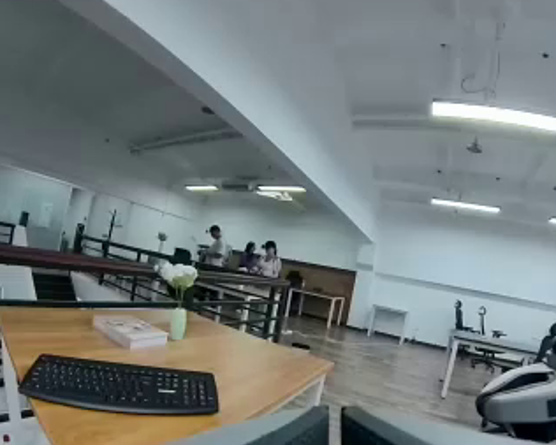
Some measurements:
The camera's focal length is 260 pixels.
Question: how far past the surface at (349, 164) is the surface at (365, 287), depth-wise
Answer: ~1.5 m

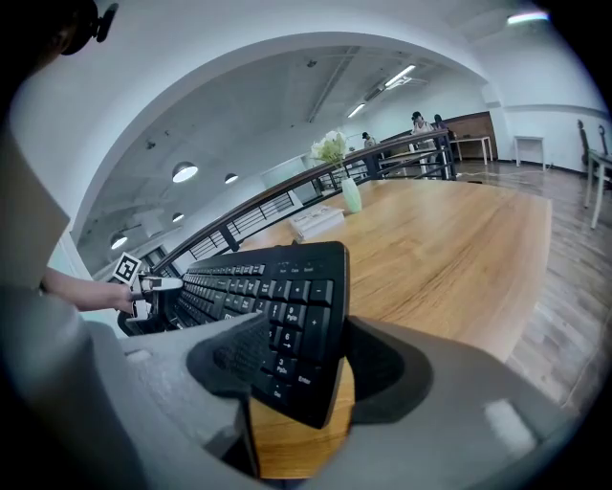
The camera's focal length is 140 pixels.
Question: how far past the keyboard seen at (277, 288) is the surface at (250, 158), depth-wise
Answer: ~4.7 m

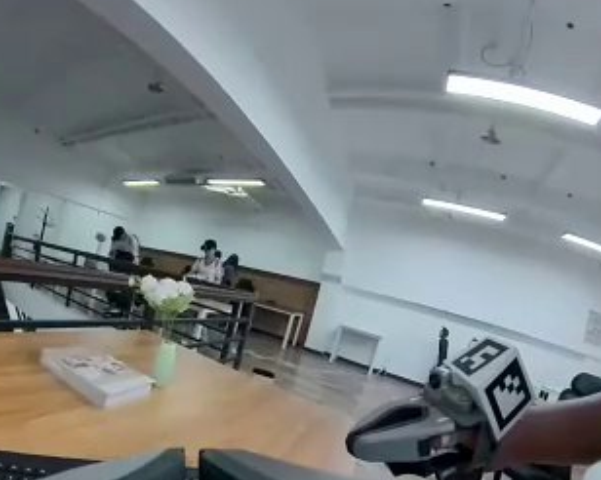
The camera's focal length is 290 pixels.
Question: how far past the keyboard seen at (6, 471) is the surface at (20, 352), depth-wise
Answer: ~0.3 m

